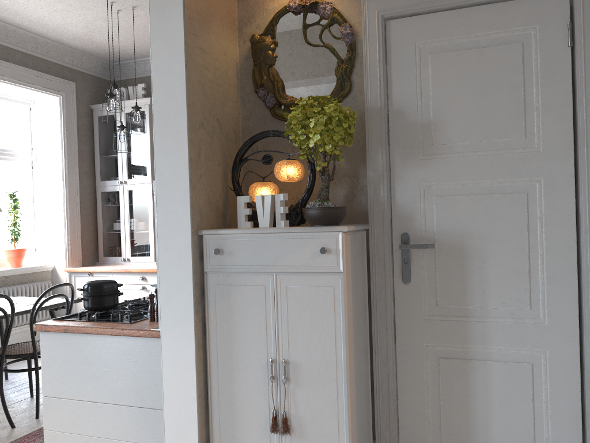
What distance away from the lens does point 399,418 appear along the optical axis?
230 cm

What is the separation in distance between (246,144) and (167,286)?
2.38 ft

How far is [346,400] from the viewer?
197cm

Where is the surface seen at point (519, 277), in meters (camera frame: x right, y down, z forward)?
(0.84, 0.23, 2.12)

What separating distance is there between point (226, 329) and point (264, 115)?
1056 mm

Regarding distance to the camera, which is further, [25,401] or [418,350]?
[25,401]

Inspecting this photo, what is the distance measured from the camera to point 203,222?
2223mm

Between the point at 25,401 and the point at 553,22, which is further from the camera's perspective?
the point at 25,401

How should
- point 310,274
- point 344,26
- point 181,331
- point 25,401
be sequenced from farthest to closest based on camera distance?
1. point 25,401
2. point 344,26
3. point 181,331
4. point 310,274

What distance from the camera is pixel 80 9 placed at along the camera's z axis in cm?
467

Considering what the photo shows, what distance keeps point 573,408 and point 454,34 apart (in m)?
1.62

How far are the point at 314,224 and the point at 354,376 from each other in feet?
2.09

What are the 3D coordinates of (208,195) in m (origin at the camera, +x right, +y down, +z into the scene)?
(-0.48, -0.12, 2.26)

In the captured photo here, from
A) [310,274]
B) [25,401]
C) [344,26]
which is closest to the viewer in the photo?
[310,274]

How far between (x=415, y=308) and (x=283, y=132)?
3.23ft

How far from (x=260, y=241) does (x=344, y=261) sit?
36 centimetres

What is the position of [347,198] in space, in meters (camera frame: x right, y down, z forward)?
(0.14, -0.11, 2.39)

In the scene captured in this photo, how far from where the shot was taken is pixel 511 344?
2.14m

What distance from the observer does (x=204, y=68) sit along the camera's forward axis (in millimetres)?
2263

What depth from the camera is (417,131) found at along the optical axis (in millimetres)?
2249

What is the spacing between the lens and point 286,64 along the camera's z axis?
2.47 m

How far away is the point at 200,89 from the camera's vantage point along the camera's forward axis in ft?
7.30

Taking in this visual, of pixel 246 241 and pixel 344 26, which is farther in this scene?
pixel 344 26
